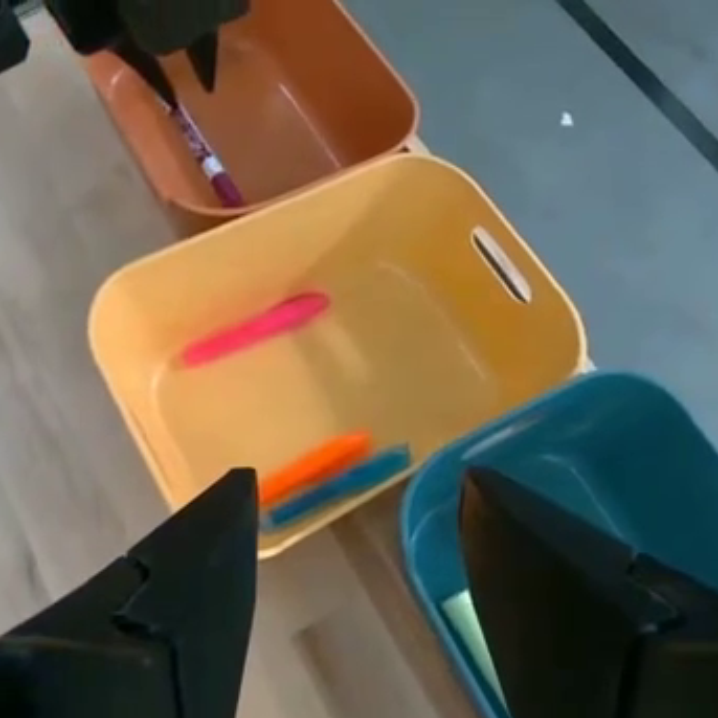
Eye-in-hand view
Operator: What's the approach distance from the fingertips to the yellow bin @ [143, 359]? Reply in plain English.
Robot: Counting only the direction the gripper points, the yellow bin @ [143, 359] is ahead of the jaw tips by 23.5 centimeters.
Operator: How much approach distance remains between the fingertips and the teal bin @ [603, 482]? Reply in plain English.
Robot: The fingertips would draw even with the teal bin @ [603, 482] after a forward move of 21.7 centimeters.
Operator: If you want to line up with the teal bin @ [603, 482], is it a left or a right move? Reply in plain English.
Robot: With the gripper as reference, the teal bin @ [603, 482] sits to the right.
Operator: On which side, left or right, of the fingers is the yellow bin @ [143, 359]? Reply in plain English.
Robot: Compared with the jaws, the yellow bin @ [143, 359] is off to the left.
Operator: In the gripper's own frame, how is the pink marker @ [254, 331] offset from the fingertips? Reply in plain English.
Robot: Using the gripper's own axes, the move from the fingertips to the pink marker @ [254, 331] is 3.6 centimeters to the left, 5.2 centimeters down and 26.4 centimeters forward.
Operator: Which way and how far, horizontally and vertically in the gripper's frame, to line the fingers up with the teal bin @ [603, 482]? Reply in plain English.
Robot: The sideways and vertical offset from the gripper's axis to the teal bin @ [603, 482] is 14.8 centimeters to the right and 12.0 centimeters down.
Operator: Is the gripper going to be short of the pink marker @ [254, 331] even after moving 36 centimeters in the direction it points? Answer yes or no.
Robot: No.
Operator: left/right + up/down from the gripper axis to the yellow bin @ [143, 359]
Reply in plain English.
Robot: The in-plane displacement from the gripper axis to the yellow bin @ [143, 359] amounts to 9.1 centimeters to the left and 5.8 centimeters down.
